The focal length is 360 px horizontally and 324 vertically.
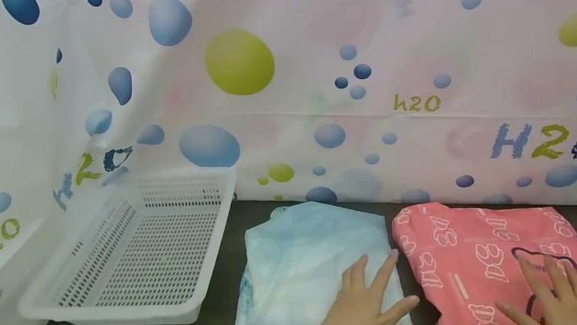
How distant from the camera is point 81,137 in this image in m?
0.63

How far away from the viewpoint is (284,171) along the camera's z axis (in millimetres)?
761

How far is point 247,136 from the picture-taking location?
2.348 feet

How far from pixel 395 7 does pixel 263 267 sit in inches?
19.88

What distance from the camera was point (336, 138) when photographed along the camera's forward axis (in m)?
0.69

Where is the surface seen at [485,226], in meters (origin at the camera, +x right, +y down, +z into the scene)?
(0.338, 0.121, 0.631)

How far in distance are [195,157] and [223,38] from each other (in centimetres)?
28.1

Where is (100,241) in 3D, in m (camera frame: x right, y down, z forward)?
(-0.348, 0.160, 0.699)

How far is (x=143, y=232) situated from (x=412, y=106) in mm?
589

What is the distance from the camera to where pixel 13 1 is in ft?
1.43

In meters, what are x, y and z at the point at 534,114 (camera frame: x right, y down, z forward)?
(0.419, -0.091, 0.607)

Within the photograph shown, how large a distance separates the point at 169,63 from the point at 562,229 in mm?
742

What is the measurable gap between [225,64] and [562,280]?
0.60 metres

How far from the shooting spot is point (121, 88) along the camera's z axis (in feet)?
2.00

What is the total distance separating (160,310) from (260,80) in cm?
41.5

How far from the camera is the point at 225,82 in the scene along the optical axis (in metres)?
0.65

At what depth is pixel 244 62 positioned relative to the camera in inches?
24.27

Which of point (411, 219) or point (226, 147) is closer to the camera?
point (411, 219)

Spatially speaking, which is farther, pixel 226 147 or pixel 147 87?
pixel 226 147

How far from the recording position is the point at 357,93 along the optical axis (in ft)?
2.04
